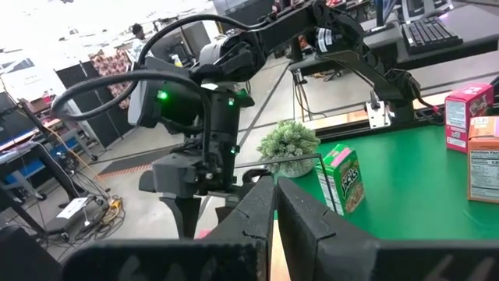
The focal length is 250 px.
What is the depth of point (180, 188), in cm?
28.5
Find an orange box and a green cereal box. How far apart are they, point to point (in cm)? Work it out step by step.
Orange box: pixel (484, 125), depth ≈ 38.0 cm
Green cereal box: pixel (344, 196), depth ≈ 46.3 cm
Difference across the image ≈ 22.2 cm
Depth difference = 46.3 − 38.0 = 8.3 cm
Total distance = √(difference across the image² + depth difference²) = √(22.2² + 8.3²) = 23.7 cm
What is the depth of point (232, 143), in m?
0.323
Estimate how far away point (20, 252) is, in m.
1.783
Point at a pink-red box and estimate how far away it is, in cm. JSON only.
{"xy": [468, 101], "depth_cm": 46.2}
